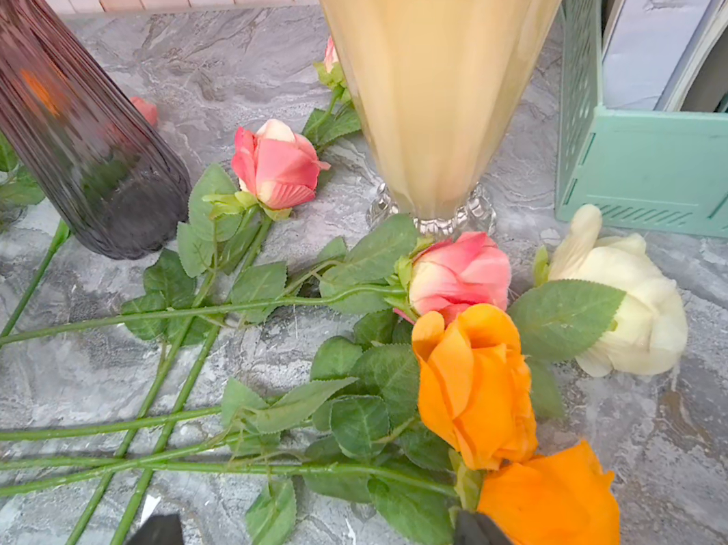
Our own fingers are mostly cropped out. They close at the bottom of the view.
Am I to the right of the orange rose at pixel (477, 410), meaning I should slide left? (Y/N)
N
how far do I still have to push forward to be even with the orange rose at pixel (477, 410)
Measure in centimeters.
about 10.3 cm
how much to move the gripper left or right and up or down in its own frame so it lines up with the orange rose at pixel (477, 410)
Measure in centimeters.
right: 7.1 cm, then down: 6.1 cm
